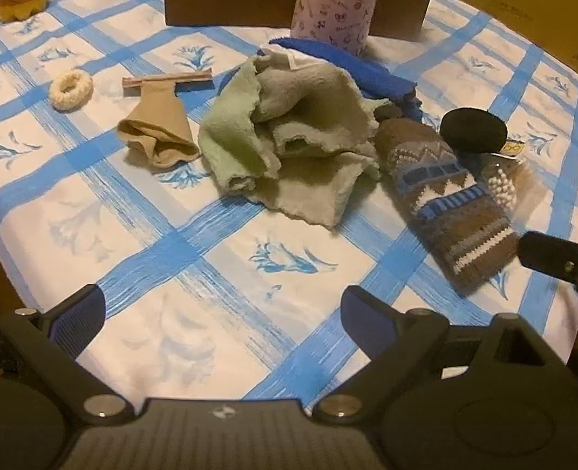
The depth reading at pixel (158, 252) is 256 mm.
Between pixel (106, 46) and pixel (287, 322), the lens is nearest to pixel (287, 322).
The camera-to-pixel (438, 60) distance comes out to 464 mm.
